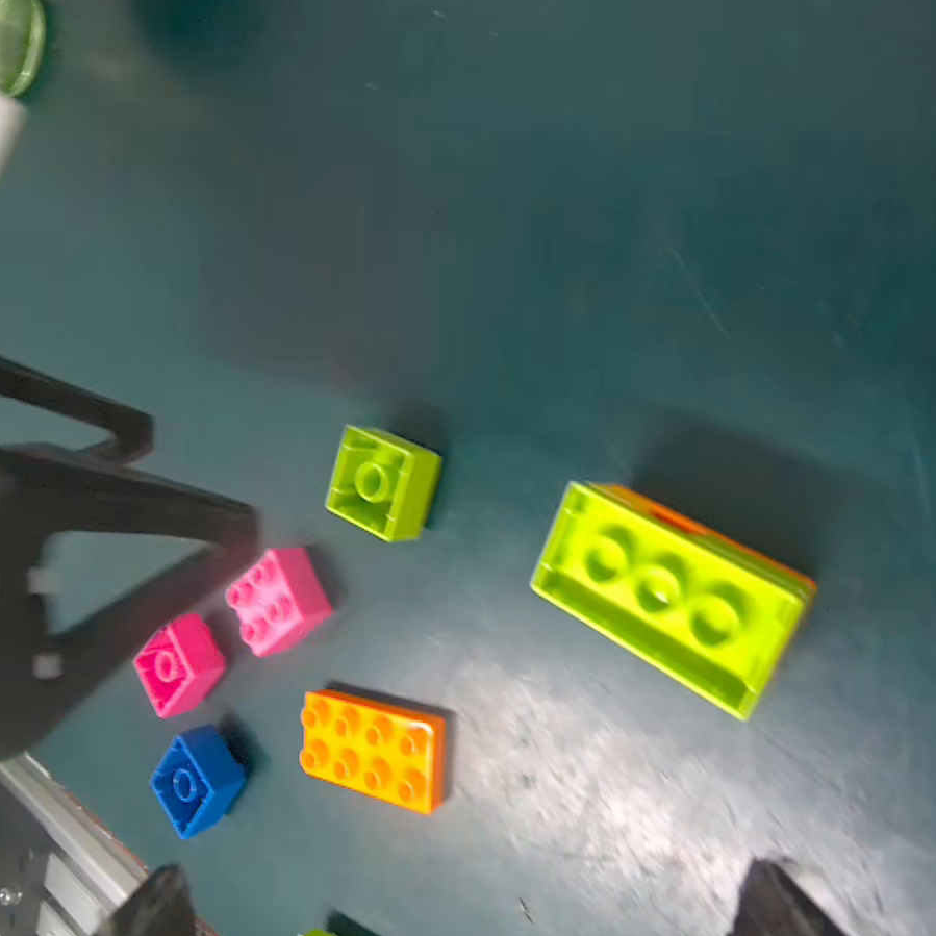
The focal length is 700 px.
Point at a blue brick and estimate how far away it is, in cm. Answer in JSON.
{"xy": [198, 780], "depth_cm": 31.9}
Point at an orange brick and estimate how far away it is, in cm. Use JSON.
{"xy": [372, 750], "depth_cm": 27.8}
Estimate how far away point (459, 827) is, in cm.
26.7
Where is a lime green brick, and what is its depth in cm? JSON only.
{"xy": [385, 473], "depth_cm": 26.7}
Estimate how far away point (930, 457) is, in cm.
19.2
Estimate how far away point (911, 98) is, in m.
0.196
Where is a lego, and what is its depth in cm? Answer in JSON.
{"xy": [698, 603], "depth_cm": 18.6}
